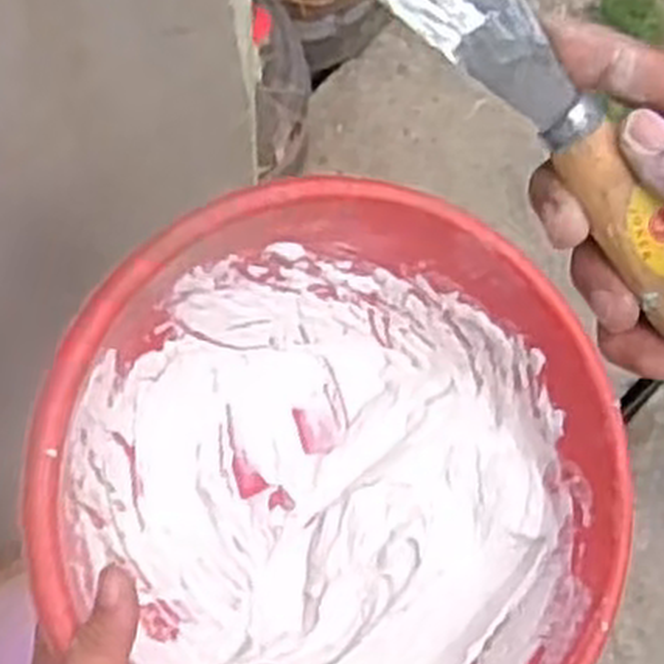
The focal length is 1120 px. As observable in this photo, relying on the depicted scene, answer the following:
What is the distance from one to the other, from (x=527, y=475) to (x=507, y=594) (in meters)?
0.058

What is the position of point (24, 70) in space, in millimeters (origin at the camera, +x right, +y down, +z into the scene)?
(-104, -88, 413)

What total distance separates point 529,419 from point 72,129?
0.778 ft

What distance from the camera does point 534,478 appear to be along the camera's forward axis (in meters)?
0.527

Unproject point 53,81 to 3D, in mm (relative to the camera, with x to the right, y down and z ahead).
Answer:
(-99, -90, 436)

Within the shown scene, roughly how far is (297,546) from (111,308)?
155 mm

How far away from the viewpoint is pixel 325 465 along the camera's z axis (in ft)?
1.744

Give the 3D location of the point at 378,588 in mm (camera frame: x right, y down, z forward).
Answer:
(22, 119, 512)

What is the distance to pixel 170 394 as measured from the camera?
0.510 metres

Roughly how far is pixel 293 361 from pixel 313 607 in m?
0.115

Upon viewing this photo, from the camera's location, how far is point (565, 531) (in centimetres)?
51.1

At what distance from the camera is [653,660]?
1.344 meters

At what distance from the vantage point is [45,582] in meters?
0.393

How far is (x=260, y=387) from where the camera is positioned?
529mm

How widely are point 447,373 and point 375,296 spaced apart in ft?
0.172

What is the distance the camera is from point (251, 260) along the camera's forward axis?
49.7 cm

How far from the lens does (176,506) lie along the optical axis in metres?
0.503

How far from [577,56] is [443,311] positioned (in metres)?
0.256
